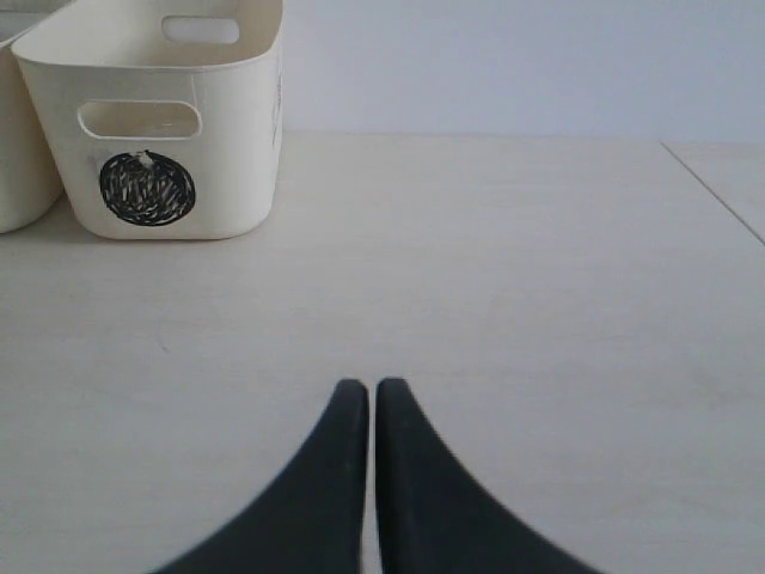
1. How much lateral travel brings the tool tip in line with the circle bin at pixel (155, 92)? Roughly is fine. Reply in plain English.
I'd say 14 cm to the left.
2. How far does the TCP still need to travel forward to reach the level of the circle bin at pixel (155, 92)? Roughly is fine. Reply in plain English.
The circle bin at pixel (155, 92) is 31 cm ahead.
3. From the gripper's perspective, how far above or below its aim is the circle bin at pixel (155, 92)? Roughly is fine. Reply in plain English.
4 cm up in the wrist view.
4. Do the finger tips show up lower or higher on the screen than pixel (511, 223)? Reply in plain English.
The finger tips are lower in the picture.
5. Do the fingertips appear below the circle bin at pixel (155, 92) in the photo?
Yes.
